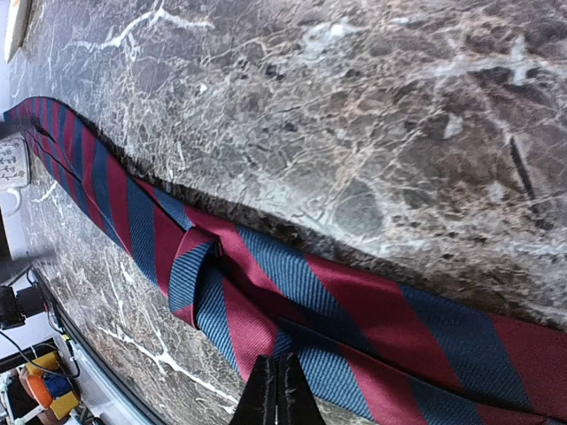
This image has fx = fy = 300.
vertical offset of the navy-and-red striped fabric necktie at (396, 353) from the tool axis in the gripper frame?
Up by 0.9 centimetres
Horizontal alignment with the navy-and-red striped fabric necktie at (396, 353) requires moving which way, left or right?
Right
